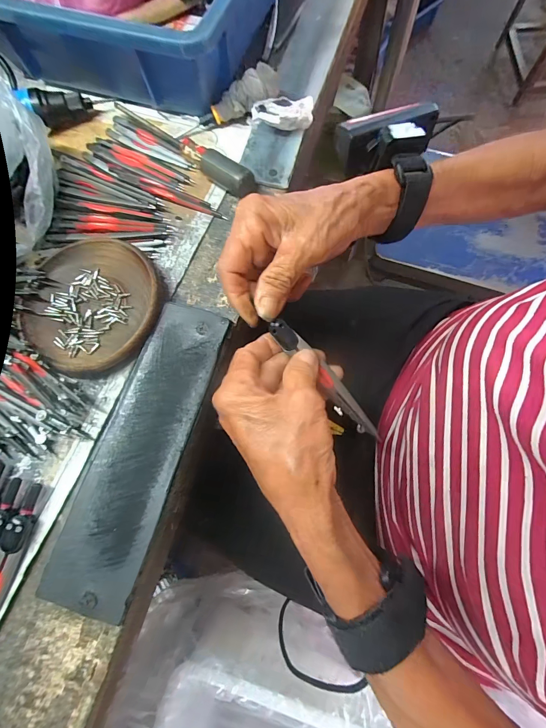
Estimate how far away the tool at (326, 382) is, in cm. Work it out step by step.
Edges: (271, 322), (377, 437)
Real span parallel to the image plane ≈ 10.9 cm
Span in the image = √((377 − 271)² + (437 − 322)²) = 156 px
Focal length ≈ 340 px
Depth = focal length × real span ÷ span in the image = 340 × 10.9 ÷ 156 = 23.8 cm
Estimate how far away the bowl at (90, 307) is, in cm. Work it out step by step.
Edges: (19, 314), (159, 314)
Real span parallel to the image plane ≈ 11.4 cm
Span in the image = 159 − 19 = 140 px
Depth = focal length × real span ÷ span in the image = 340 × 11.4 ÷ 140 = 27.7 cm
